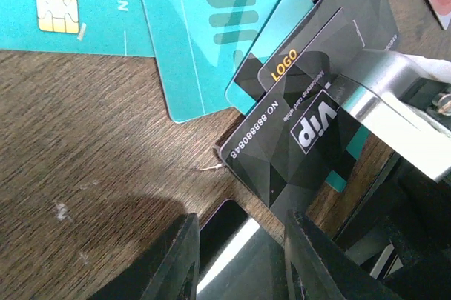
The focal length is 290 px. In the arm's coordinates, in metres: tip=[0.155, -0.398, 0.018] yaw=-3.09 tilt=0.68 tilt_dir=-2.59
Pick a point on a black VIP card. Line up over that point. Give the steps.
Black VIP card: pixel (282, 152)
Spot straight below the gripper: (223, 217)
Gap right in the picture ≈ 0.028 m
Gap up in the picture ≈ 0.021 m
Picture right, in the arm's axes = (cos(yaw), sin(yaw)) = (cos(-3.09), sin(-3.09)) = (-0.999, -0.052)
Picture up, in the arm's axes = (-sin(yaw), cos(yaw)) = (0.052, -0.999)
Move = gap right × picture right + gap up × picture up = 0.028 × (-0.999, -0.052) + 0.021 × (0.052, -0.999) = (-0.027, -0.022) m
Goal = tip + move = (0.155, -0.398) + (-0.027, -0.022) = (0.128, -0.420) m
Length of the move = √((-0.027)² + (-0.022)²) = 0.035 m
Lined up before moving (within 0.02 m)? 0.035 ≥ 0.02, so no
